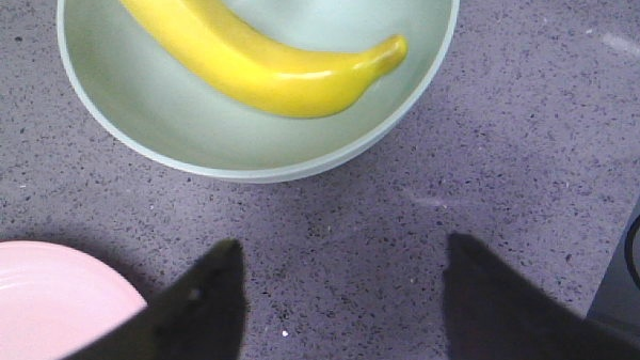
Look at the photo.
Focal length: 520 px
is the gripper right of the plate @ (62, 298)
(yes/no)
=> yes
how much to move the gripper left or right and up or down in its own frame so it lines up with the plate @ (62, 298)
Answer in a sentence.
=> The gripper should go 15.3 cm to the left and 10.9 cm down.
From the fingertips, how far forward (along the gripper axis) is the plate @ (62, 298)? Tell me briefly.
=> 15.3 cm.
